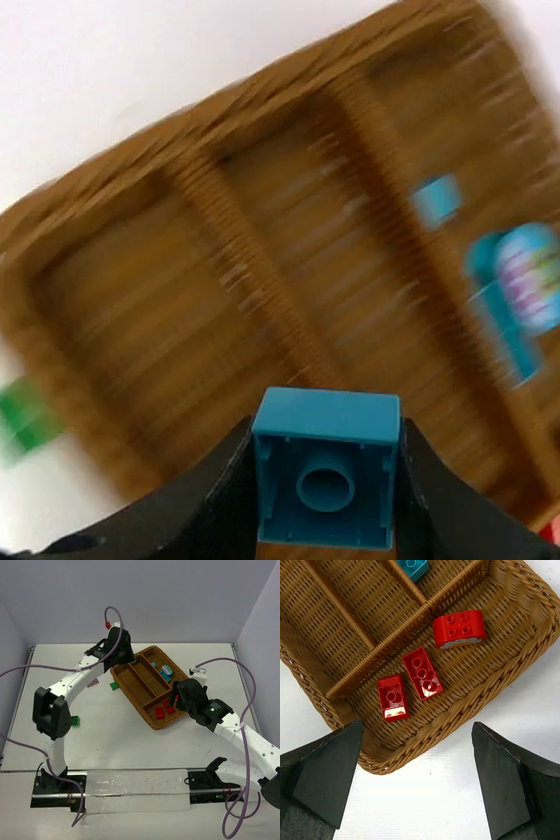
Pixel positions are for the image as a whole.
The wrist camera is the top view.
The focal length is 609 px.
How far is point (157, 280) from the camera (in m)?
0.30
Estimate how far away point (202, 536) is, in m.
0.08
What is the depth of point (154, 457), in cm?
29.8
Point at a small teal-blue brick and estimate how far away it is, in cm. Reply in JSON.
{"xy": [327, 467], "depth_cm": 12.7}
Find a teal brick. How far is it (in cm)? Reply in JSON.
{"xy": [438, 200], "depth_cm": 33.0}
